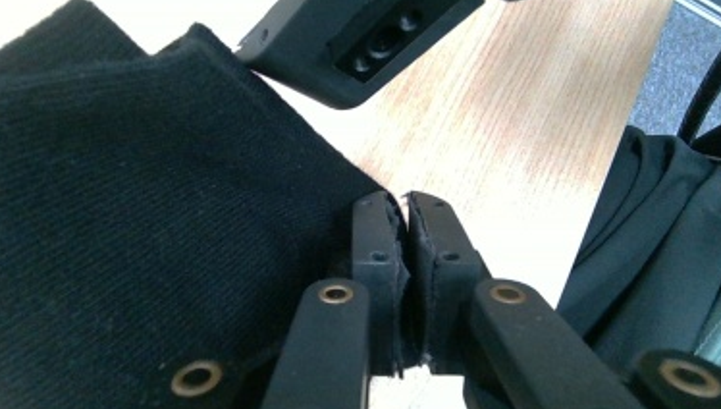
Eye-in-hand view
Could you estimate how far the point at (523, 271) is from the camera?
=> Approximately 5.1 inches.
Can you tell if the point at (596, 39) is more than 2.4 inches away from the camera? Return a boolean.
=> True
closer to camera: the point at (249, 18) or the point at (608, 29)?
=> The point at (249, 18).
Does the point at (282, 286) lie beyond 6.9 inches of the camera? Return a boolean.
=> False
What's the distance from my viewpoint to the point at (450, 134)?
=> Approximately 5.2 inches.
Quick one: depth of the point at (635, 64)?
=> Approximately 5.9 inches.
